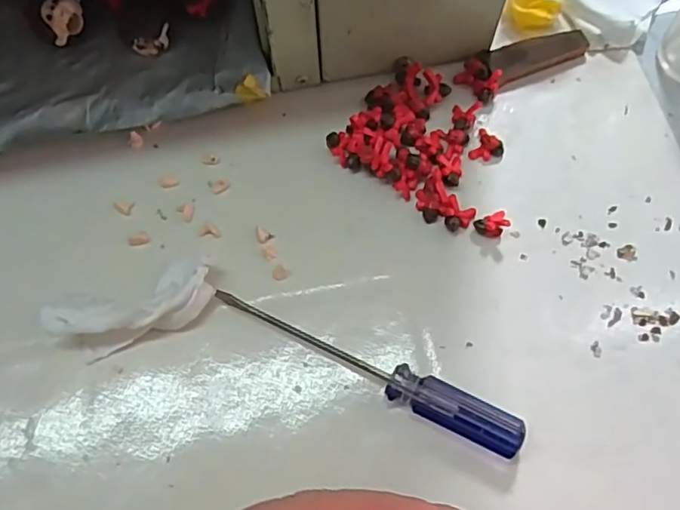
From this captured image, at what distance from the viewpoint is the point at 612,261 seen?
0.249 m

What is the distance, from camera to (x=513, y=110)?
0.912 ft

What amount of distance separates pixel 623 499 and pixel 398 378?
0.091 m

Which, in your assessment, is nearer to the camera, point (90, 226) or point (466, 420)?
point (466, 420)

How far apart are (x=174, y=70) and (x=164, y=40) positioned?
0.014 metres

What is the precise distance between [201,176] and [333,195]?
60mm

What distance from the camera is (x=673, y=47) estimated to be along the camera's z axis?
0.930 feet

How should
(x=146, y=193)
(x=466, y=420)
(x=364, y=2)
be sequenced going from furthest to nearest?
(x=146, y=193) > (x=364, y=2) > (x=466, y=420)

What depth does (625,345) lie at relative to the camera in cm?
23.6

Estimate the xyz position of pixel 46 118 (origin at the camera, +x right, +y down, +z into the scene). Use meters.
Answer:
(-0.130, -0.060, 0.268)

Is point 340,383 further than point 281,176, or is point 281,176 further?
point 281,176

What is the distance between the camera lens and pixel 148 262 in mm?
253

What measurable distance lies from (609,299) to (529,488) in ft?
0.268

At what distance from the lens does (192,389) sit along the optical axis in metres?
0.237

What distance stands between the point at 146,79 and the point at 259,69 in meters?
0.052

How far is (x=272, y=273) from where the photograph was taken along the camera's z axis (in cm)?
25.1

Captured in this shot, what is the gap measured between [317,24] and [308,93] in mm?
39

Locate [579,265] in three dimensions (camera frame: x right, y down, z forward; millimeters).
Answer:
(99, 4, 249)

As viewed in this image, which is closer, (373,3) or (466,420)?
(466,420)

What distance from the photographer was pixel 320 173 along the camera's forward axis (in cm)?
26.9

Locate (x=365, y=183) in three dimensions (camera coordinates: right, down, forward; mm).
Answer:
(11, -32, 267)

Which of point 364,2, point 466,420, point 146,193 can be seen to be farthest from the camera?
point 146,193

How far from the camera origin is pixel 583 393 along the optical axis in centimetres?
23.0
